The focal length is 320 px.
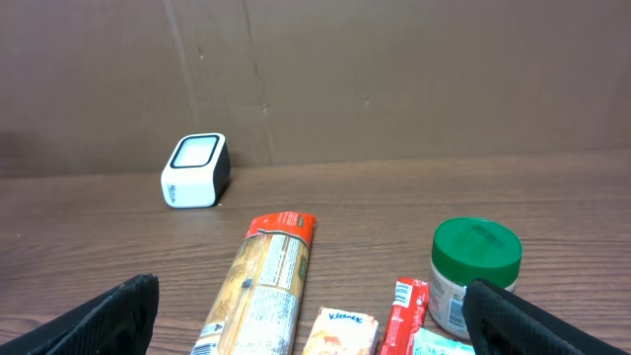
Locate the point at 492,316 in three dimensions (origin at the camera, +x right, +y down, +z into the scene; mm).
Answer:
(45, 35, 80)

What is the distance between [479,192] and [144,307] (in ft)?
1.61

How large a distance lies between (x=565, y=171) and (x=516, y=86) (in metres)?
0.16

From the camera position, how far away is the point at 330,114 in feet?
1.97

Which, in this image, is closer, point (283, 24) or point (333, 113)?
point (283, 24)

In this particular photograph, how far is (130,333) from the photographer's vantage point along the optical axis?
8.2 centimetres

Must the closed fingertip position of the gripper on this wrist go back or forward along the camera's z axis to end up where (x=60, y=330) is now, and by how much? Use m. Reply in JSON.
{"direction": "back", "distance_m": 0.033}

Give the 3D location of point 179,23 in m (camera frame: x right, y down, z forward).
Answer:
(-0.234, -0.270, 0.559)

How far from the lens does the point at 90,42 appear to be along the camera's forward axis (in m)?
0.59

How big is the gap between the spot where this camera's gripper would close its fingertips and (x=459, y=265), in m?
0.19

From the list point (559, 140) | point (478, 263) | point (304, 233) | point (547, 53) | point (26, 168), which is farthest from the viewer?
point (26, 168)

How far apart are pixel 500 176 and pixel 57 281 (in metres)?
0.65

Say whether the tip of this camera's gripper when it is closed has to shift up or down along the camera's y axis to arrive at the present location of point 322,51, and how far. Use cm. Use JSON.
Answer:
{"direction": "up", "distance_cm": 25.0}

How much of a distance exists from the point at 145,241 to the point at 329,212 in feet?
0.88

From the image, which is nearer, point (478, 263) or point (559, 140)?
point (478, 263)

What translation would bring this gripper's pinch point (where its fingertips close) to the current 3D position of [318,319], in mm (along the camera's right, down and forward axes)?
(5, 87, 177)

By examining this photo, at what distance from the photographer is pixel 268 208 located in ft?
1.64

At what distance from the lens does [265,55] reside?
0.57 meters

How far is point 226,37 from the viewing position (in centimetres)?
56.1

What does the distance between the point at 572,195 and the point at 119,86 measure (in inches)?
31.24

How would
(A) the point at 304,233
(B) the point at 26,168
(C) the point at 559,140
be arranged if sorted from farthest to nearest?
(B) the point at 26,168, (C) the point at 559,140, (A) the point at 304,233

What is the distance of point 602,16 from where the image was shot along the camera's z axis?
19.13 inches

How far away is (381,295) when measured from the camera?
0.32m

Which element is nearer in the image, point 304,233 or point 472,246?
point 472,246

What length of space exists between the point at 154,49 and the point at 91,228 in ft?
1.09

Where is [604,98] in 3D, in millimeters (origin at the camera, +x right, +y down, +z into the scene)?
(493, -132, 534)

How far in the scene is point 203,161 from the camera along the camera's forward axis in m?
0.53
